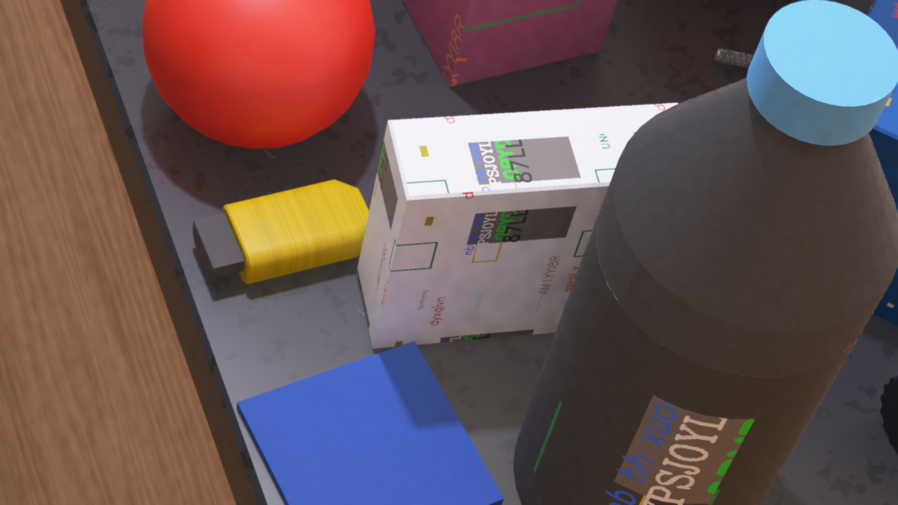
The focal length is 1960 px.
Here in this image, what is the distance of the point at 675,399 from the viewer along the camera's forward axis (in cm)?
46.7

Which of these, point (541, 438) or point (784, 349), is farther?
point (541, 438)

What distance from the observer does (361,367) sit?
1.855 ft

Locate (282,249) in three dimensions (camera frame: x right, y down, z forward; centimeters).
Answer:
(-4.9, -0.1, 57.3)

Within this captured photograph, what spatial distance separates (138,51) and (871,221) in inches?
10.83

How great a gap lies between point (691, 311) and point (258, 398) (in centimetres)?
15.9

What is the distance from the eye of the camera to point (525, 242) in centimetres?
54.3

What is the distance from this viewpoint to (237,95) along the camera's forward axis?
56.8cm

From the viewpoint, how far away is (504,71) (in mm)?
643

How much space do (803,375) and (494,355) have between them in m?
0.139

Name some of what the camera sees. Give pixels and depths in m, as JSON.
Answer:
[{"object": "tile", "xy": [368, 437], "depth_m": 0.552}, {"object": "box", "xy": [485, 220], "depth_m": 0.530}]

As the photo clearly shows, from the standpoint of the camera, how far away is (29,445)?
4.384 ft

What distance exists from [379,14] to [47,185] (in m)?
0.861

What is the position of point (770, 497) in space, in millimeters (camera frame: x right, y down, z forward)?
(93, 71, 565)

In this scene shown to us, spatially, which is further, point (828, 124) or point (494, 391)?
point (494, 391)

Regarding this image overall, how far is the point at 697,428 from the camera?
474mm

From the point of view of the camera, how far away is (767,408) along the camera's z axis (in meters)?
0.467

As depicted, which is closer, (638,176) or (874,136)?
(638,176)
